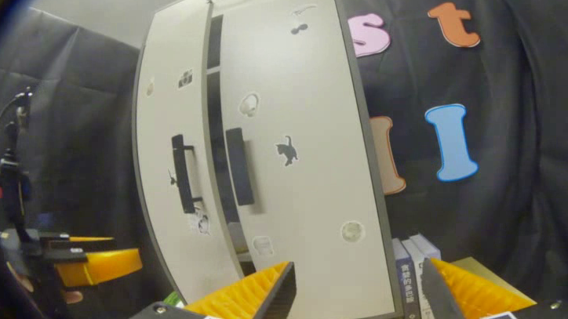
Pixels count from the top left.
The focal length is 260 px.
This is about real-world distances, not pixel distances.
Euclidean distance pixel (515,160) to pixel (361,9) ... 98.0 cm
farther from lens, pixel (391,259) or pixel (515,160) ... pixel (515,160)
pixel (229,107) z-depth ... 48.0 cm
